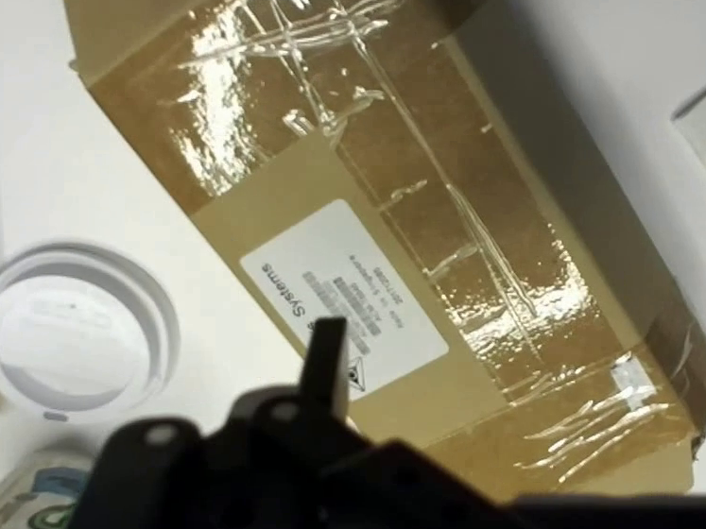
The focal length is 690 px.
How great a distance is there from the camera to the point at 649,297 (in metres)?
0.279

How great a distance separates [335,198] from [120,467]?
0.159 metres

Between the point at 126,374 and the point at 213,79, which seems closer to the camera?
the point at 213,79

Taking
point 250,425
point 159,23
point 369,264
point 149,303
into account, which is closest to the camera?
point 250,425

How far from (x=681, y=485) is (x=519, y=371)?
0.090m

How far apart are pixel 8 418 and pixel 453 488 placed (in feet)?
1.063

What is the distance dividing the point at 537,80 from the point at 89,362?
230 mm

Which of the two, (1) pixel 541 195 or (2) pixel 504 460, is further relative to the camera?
(2) pixel 504 460

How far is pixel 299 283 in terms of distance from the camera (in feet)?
0.862

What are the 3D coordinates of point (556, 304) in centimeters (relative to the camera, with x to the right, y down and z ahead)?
(7.6, 1.5, 25.4)

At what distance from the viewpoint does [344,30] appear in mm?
223

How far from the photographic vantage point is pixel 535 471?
0.923 feet

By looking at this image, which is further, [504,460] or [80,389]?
[80,389]

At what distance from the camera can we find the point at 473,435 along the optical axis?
0.277 metres

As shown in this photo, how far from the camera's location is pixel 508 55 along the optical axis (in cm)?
25.3

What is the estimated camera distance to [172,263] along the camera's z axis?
0.319m

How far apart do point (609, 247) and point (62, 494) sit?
0.262 m

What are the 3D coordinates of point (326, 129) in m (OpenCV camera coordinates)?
(-0.009, -0.046, 0.237)

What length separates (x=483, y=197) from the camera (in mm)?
241

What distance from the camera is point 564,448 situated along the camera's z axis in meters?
0.276

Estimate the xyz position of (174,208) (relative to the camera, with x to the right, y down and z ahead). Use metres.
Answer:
(-0.078, -0.025, 0.310)

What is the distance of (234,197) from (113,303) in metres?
0.094

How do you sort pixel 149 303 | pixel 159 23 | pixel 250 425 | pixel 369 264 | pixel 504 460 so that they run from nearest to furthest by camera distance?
pixel 250 425 → pixel 159 23 → pixel 369 264 → pixel 504 460 → pixel 149 303
